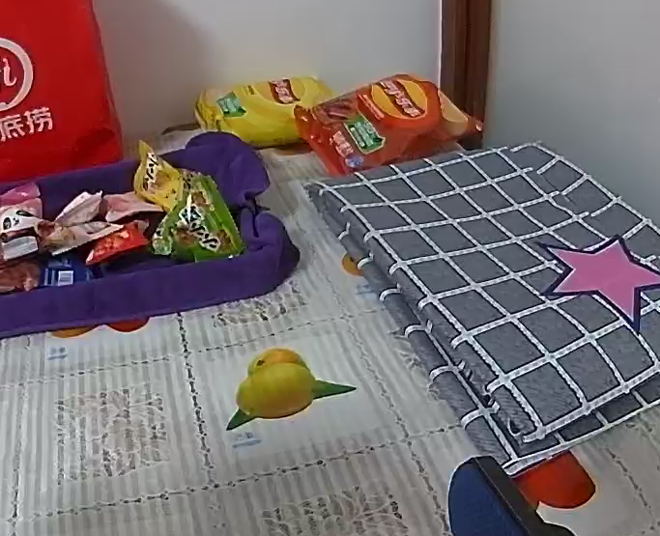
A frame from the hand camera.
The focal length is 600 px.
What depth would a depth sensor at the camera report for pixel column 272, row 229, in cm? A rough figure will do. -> roughly 48 cm
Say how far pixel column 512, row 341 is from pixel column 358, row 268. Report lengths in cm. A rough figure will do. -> roughly 15 cm
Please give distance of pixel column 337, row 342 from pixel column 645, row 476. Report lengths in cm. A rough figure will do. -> roughly 24 cm
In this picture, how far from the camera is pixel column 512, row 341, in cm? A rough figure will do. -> roughly 38 cm
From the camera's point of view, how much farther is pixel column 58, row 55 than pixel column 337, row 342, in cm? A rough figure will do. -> roughly 11 cm
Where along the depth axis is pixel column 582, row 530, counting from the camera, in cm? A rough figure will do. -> roughly 30 cm
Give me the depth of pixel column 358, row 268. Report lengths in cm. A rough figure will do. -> roughly 48 cm
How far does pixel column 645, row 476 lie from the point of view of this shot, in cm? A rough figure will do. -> roughly 32 cm
